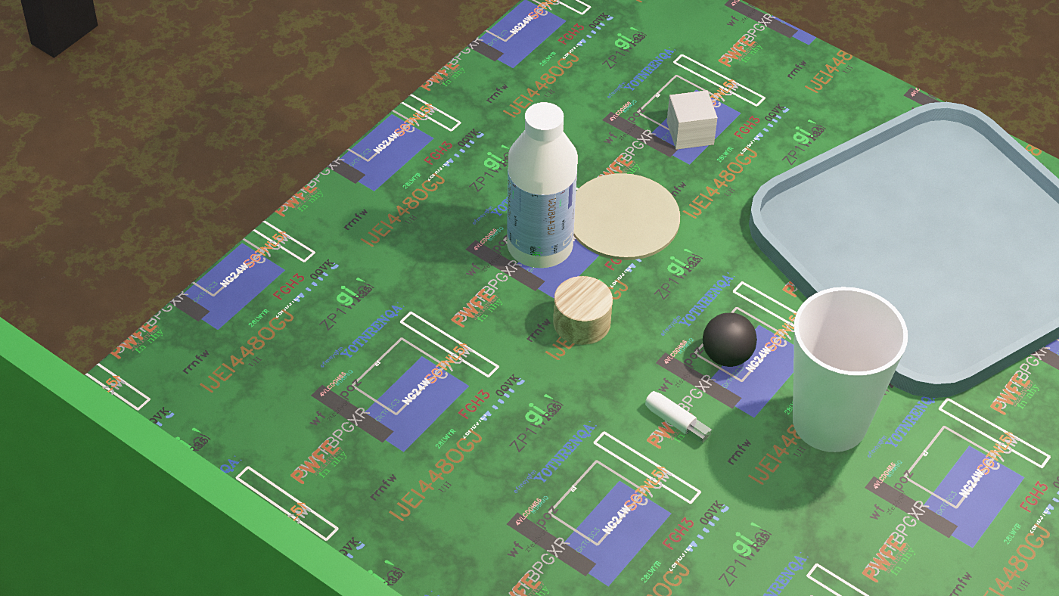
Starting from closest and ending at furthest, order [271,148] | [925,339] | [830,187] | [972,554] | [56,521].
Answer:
[56,521] < [972,554] < [925,339] < [830,187] < [271,148]

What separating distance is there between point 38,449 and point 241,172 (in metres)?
1.64

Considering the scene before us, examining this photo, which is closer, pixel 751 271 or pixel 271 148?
pixel 751 271

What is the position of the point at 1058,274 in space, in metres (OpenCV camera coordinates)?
(0.437, -0.019, 1.623)

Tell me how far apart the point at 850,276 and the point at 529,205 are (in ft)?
0.90

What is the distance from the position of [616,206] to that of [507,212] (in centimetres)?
10.9

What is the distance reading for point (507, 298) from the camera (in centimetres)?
160.0

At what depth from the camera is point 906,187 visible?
1683mm

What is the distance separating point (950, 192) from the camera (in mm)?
1681

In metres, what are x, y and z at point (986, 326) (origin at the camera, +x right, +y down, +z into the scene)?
(0.369, 0.023, 1.587)

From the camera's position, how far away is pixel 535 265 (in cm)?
162.0

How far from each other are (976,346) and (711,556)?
0.30 meters

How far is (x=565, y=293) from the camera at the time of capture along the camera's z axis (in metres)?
1.56

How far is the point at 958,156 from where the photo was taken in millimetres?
1709

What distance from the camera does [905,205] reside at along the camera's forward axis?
1.67 m

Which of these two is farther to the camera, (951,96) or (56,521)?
(951,96)

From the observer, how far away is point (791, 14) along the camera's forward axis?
308.4 centimetres
